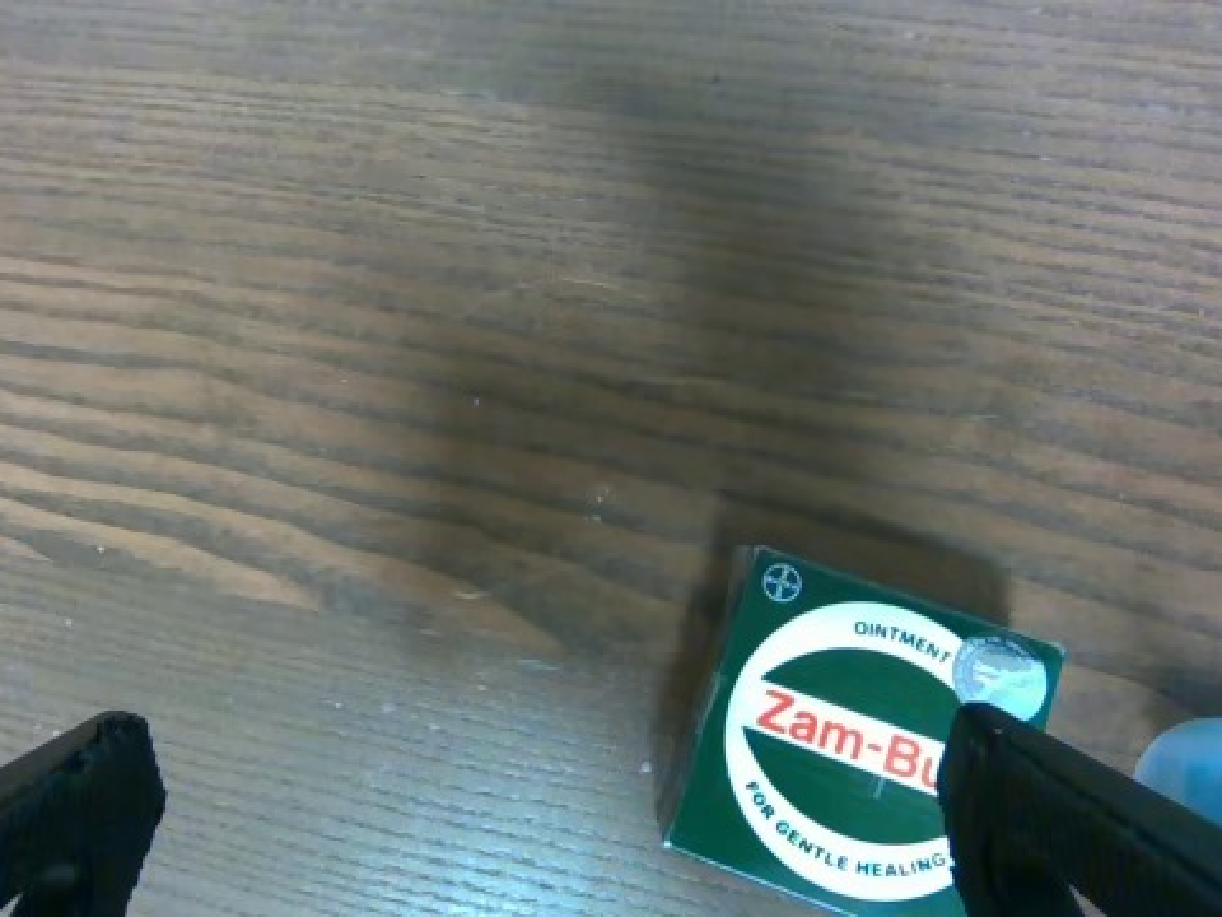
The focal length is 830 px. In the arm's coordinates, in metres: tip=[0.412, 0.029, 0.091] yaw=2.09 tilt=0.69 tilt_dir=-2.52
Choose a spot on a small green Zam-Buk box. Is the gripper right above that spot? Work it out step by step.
Small green Zam-Buk box: at (854, 663)
Going straight down, the gripper lands at: (559, 705)
Error right in the picture ≈ 0.060 m
Error up in the picture ≈ 0.010 m
Picture right, in the arm's axes = (cos(yaw), sin(yaw)) = (cos(2.09), sin(2.09)) = (-0.496, 0.868)
Picture up, in the arm's axes = (-sin(yaw), cos(yaw)) = (-0.868, -0.496)
Move = error right * picture right + error up * picture up = 0.060 * (-0.496, 0.868) + 0.010 * (-0.868, -0.496) = (-0.038, 0.047) m
Goal = tip + move = (0.412, 0.029) + (-0.038, 0.047) = (0.374, 0.076) m
Length of the move = sqrt((-0.038)^2 + 0.047^2) = 0.060 m
Lined up (within 0.02 m)? 0.060 >= 0.02, so no
